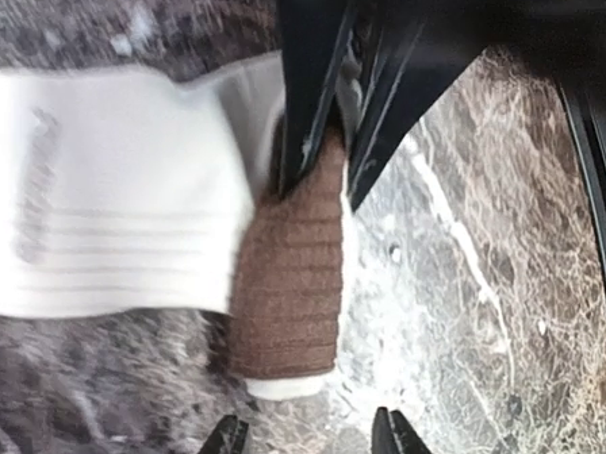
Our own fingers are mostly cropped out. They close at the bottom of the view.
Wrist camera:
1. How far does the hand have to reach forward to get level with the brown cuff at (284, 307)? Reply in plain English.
33mm ahead.
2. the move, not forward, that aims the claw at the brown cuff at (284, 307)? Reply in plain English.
About 7mm to the left and 10mm up.
